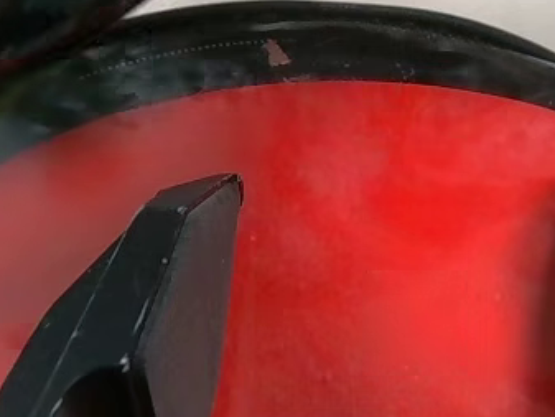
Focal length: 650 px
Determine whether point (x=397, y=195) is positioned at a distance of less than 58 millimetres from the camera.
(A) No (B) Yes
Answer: A
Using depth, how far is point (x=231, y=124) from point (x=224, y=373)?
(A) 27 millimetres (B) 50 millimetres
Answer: B
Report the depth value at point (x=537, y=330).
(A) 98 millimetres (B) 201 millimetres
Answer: A
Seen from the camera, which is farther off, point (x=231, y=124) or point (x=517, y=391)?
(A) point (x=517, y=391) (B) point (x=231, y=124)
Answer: B
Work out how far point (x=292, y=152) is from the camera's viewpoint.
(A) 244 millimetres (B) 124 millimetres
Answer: B
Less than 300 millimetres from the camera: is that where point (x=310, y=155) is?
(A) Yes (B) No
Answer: A
